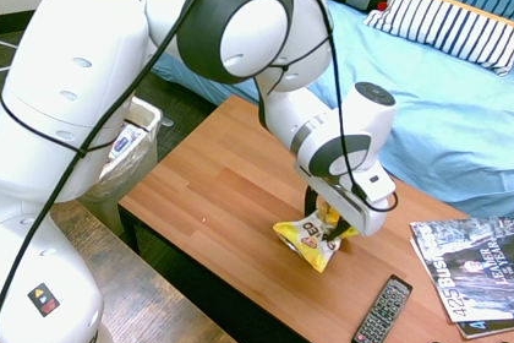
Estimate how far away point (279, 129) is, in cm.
77.4
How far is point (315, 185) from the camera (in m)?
0.921
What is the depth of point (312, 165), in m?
0.728
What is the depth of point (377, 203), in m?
0.808
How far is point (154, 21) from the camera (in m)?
0.429
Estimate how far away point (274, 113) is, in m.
0.779
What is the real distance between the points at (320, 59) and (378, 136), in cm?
27.7
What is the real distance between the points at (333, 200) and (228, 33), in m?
0.597
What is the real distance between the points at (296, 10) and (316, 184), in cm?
50.6
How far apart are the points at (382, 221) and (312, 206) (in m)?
0.160
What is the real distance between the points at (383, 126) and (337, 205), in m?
0.197
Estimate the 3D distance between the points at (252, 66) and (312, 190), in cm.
59.5
